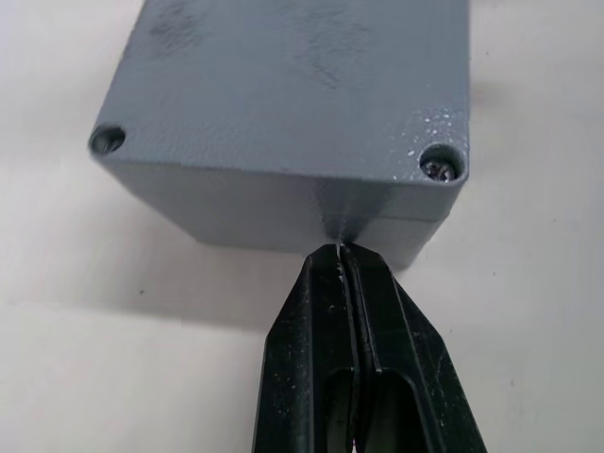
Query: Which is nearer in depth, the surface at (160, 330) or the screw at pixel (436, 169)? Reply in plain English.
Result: Looking at the surface at (160, 330) and the screw at pixel (436, 169), the camera sits closer to the screw at pixel (436, 169).
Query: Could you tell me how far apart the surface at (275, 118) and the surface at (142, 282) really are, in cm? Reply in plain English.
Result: The direct distance between the surface at (275, 118) and the surface at (142, 282) works out to 7.4 cm.
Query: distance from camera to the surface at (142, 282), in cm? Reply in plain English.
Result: Along the camera's viewing axis, the surface at (142, 282) is 11.6 cm out.
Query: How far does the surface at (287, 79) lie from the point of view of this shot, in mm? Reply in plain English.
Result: Seen from the camera, the surface at (287, 79) lies at a depth of 77 mm.
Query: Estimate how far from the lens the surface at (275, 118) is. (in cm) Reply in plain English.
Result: In camera coordinates, the surface at (275, 118) has a depth of 7.4 cm.
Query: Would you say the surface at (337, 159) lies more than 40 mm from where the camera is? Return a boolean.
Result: True
